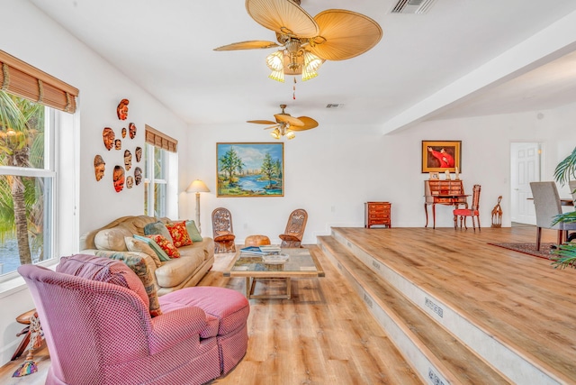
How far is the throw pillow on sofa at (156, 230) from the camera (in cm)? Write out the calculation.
Endpoints: (143, 230), (171, 237)
True size ~ 36.5 cm
Size in pixels = sqrt((171 - 143)**2 + (237 - 230)**2) = 29 px
Focal length ~ 310 px
Depth = focal length * true size / size in pixels = 310 * 36.5 / 29 = 390.2 cm
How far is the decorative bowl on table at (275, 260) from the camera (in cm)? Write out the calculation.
Endpoints: (261, 258), (289, 258)
True size ~ 32.4 cm
Size in pixels = 289 - 261 = 28 px
Depth = focal length * true size / size in pixels = 310 * 32.4 / 28 = 358.7 cm
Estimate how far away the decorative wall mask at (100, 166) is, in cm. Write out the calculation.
Endpoints: (98, 154), (98, 181)
True size ~ 29.7 cm
Size in pixels = 181 - 154 = 27 px
Depth = focal length * true size / size in pixels = 310 * 29.7 / 27 = 341.0 cm
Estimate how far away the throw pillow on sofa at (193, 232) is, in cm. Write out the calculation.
Endpoints: (187, 220), (198, 241)
True size ~ 38.3 cm
Size in pixels = sqrt((198 - 187)**2 + (241 - 220)**2) = 24 px
Depth = focal length * true size / size in pixels = 310 * 38.3 / 24 = 494.7 cm
